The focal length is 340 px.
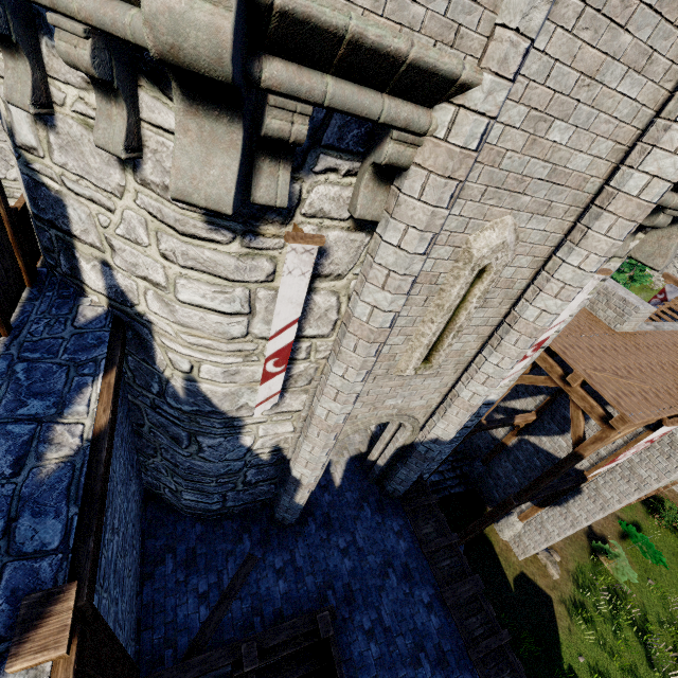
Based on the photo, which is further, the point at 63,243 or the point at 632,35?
the point at 63,243

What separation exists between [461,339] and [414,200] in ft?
10.6

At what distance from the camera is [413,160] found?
2.93 meters

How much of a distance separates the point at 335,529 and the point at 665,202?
27.7 feet

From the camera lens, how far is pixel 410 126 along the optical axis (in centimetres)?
267

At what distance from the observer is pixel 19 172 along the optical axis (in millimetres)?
3922

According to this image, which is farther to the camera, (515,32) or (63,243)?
(63,243)

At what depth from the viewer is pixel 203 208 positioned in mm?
2643

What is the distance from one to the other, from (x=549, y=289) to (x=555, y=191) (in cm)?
139

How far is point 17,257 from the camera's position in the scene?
162 inches

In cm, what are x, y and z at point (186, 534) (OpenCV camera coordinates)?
(-320, 412, 714)

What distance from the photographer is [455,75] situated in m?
2.41

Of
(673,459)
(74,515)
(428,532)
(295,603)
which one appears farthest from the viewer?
(673,459)

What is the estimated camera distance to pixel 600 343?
33.7ft

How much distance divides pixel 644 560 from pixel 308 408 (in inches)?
851

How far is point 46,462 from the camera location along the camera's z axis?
296cm

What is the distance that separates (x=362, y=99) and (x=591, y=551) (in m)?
21.9

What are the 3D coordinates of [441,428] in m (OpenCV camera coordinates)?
(2.13, 1.87, 7.07)

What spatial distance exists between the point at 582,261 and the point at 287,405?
4.71 m

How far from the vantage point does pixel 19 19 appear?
2.68 m

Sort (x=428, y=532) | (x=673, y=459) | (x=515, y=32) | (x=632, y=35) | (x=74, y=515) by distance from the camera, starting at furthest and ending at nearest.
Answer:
(x=673, y=459), (x=428, y=532), (x=632, y=35), (x=74, y=515), (x=515, y=32)

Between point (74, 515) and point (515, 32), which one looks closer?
point (515, 32)

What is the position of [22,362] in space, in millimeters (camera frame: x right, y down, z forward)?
(-3345, 252, 3586)
